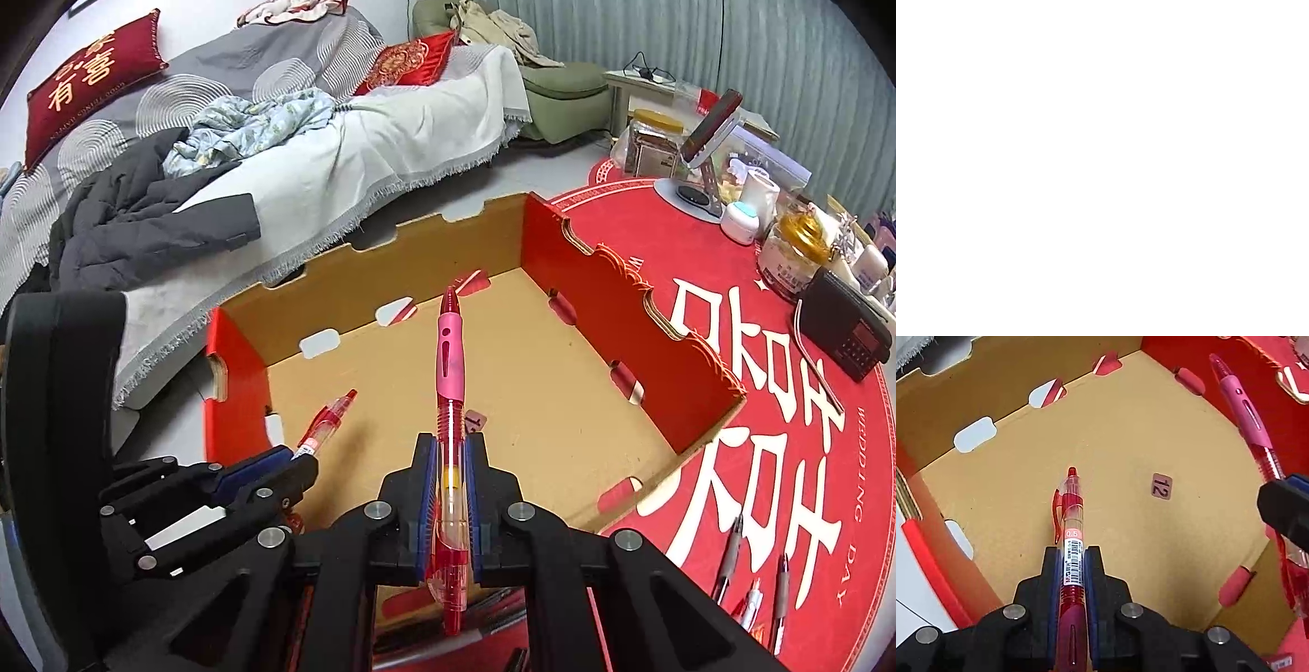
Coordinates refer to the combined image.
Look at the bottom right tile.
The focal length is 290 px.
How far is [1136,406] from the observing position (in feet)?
0.850

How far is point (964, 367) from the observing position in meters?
0.162

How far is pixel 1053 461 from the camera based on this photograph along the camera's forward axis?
0.727 feet

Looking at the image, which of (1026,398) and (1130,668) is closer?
(1130,668)

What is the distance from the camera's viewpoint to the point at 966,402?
0.617ft

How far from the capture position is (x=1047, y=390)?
0.802 ft

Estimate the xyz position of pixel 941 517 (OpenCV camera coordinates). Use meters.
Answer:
(-0.112, 0.011, 0.176)

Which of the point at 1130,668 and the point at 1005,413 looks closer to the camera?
the point at 1130,668

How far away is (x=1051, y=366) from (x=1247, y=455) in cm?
20.5

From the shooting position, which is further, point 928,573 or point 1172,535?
point 1172,535

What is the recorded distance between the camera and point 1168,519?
0.214m

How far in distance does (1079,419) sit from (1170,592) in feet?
0.529

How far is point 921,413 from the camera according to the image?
0.531 feet

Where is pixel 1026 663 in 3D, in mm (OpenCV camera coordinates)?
(-19, 44, 67)

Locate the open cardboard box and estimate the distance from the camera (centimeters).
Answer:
(1003, 385), 20.3 centimeters

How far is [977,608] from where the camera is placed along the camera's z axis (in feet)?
0.362

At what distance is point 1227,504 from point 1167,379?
5.92 inches

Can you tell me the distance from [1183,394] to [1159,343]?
2.51 inches

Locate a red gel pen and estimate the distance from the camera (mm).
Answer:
(1070, 520), 132 mm
